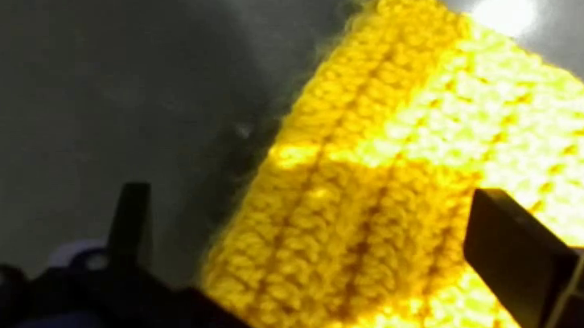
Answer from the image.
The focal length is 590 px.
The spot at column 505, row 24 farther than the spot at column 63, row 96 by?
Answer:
Roughly 3.7 centimetres
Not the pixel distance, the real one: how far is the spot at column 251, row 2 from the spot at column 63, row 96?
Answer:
Roughly 7.0 centimetres
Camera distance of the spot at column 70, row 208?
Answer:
Roughly 18.2 centimetres
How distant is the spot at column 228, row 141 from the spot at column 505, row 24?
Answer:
Roughly 10.6 centimetres
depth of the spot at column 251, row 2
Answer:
Roughly 19.6 centimetres
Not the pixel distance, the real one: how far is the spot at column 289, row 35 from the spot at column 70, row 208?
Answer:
Roughly 9.2 centimetres
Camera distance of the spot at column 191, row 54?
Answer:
Roughly 19.1 centimetres
